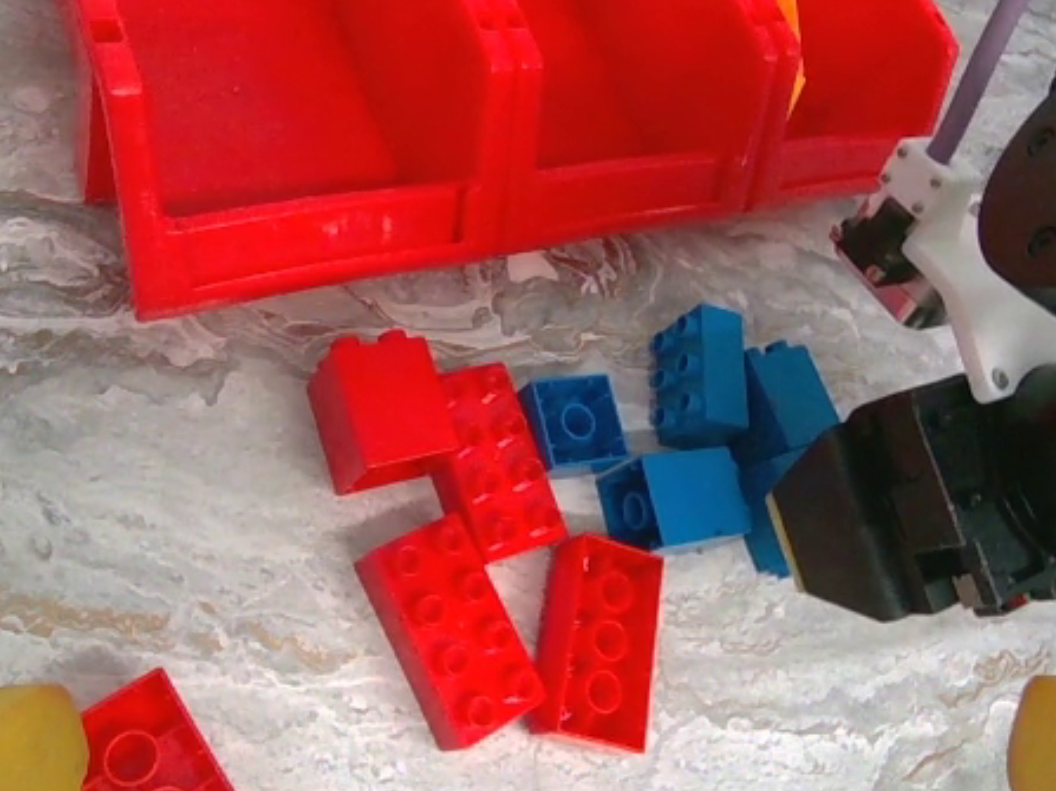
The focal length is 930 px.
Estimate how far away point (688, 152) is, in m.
0.361
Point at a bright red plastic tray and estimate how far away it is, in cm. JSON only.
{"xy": [379, 43], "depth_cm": 33.8}
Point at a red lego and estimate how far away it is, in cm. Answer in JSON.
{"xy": [598, 631], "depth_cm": 29.6}
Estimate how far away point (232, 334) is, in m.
0.299
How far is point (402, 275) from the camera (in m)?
0.335
